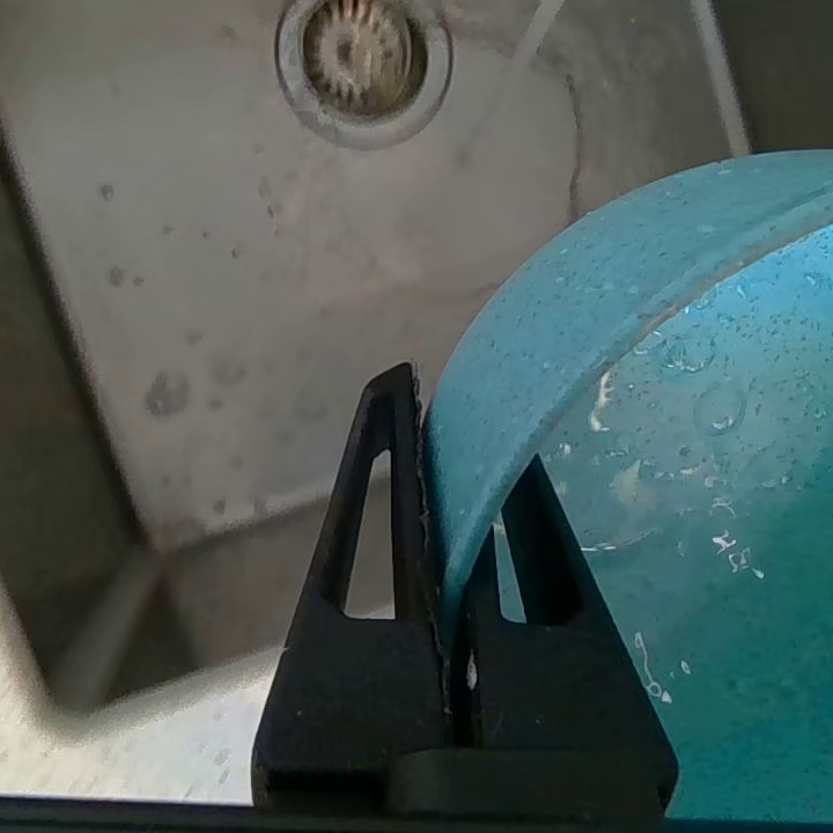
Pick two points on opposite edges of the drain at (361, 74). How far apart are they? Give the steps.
Real size ≈ 11.8 cm
Edges: (279, 74), (449, 74)
Apparent size = 449 − 279 = 170 px
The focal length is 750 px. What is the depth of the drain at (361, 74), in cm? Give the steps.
Depth = focal length × real size ÷ apparent size = 750 × 11.8 ÷ 170 = 52.1 cm
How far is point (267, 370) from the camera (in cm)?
51.0
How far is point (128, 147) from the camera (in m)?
0.49
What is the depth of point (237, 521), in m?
0.51
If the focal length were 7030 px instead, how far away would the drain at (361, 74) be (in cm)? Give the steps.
Depth = focal length × real size ÷ apparent size = 7030 × 11.8 ÷ 170 = 488.0 cm
